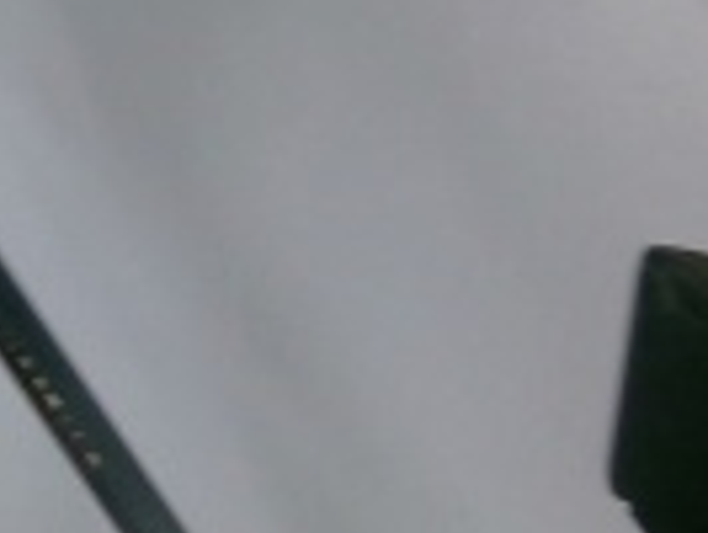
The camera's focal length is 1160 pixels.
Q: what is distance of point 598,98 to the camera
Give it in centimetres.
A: That's 29.4 centimetres.
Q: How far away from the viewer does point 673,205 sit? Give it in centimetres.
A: Approximately 28.4 centimetres.
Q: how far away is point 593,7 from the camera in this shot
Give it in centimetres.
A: I'd say 30.8 centimetres.
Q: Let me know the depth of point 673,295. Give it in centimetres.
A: 9.4 centimetres.
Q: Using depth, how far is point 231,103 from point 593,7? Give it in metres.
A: Looks like 0.097 metres.
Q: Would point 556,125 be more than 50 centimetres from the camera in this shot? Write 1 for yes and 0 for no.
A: 0
